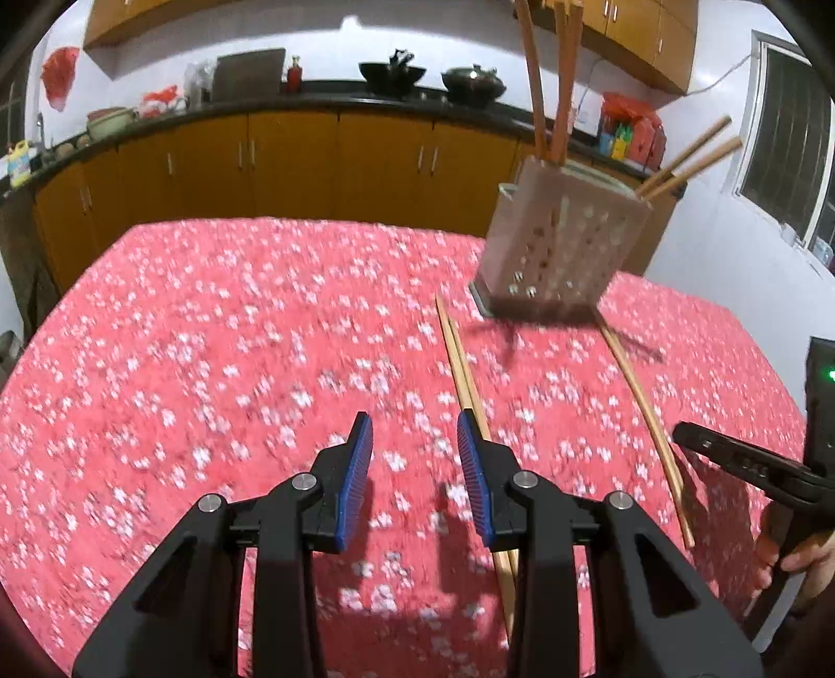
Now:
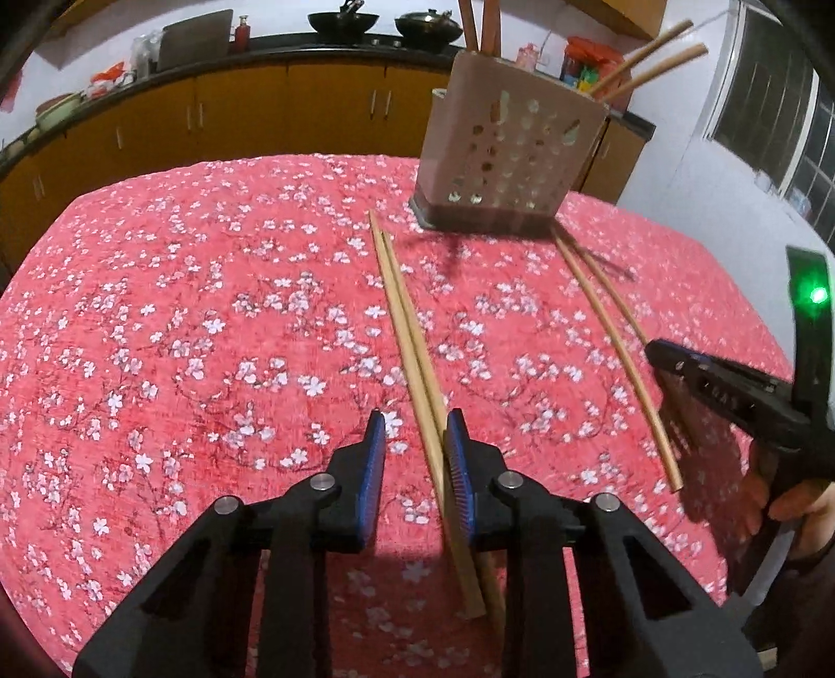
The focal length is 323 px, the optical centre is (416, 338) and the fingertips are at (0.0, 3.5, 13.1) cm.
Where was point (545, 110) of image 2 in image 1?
[597, 213]
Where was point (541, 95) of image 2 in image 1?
[596, 199]
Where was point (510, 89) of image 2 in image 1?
[570, 195]
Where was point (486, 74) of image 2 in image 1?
[551, 182]
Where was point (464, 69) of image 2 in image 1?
[532, 177]
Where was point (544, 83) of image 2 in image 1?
[599, 189]
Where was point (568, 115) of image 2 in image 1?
[617, 215]
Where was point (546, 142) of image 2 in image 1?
[596, 241]
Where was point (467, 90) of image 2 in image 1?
[534, 196]
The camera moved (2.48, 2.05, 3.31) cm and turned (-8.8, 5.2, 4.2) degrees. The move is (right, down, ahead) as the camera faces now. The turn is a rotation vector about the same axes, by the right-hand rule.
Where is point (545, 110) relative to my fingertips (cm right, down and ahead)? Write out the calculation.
In image 1: (597, 213)
Lens distortion: too large to triangulate
Depth by eye ≈ 17.2 cm
Right of the camera ≈ 9.1 cm
Down from the camera ≈ -16.1 cm
From the fingertips = (right, down, depth) − fingertips = (9.1, -16.1, 17.2) − (0.0, 3.5, 13.1) = (9.1, -19.6, 4.1) cm
Would closing now pinch that exact spot? no
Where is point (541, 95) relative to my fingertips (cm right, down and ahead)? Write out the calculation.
In image 1: (596, 199)
Lens distortion: too large to triangulate
Depth by eye ≈ 16.1 cm
Right of the camera ≈ 8.6 cm
Down from the camera ≈ -16.7 cm
From the fingertips = (right, down, depth) − fingertips = (8.6, -16.7, 16.1) − (0.0, 3.5, 13.1) = (8.6, -20.2, 3.0) cm
Would closing now pinch that exact spot? no
